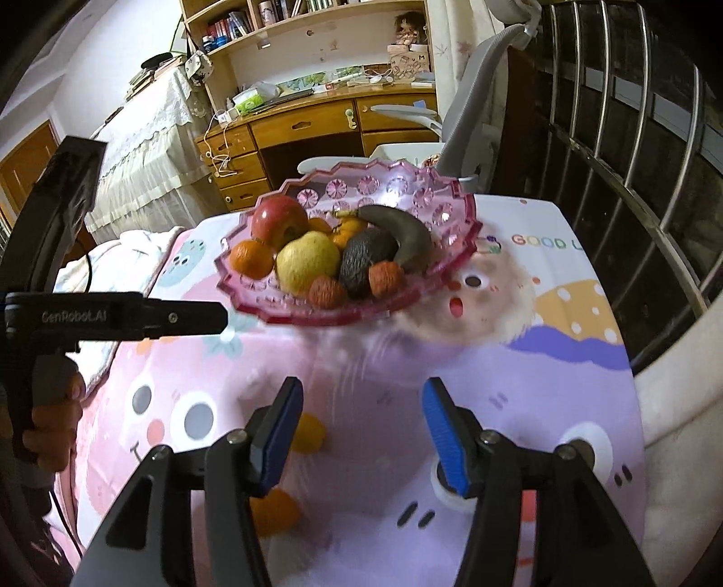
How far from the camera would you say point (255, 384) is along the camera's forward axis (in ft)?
0.788

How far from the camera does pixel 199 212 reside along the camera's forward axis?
1271mm

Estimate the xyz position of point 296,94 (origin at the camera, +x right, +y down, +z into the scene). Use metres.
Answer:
(-0.343, -1.123, 1.079)

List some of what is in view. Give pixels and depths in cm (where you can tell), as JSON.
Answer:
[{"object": "wooden desk", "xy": [307, 121], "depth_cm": 93.9}, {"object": "grey chair", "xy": [475, 112], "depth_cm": 35.7}, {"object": "pink glass fruit bowl", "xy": [452, 216]}]

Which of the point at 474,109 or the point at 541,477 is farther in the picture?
the point at 474,109

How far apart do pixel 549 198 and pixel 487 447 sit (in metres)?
0.780

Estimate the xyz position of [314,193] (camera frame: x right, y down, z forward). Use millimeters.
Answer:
(-65, -159, 347)

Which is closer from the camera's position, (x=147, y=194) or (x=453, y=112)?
(x=453, y=112)

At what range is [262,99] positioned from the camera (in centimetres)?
102.1

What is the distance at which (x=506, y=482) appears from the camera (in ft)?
0.190

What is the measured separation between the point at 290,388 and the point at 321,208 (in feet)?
0.970

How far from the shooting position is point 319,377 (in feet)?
0.773

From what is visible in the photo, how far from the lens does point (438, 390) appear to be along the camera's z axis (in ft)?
0.356

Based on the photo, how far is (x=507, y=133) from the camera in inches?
24.27

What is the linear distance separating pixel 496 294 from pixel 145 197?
5.910 feet

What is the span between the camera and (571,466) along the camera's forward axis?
60mm

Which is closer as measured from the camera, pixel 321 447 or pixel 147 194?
pixel 321 447

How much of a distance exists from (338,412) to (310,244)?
14.7cm
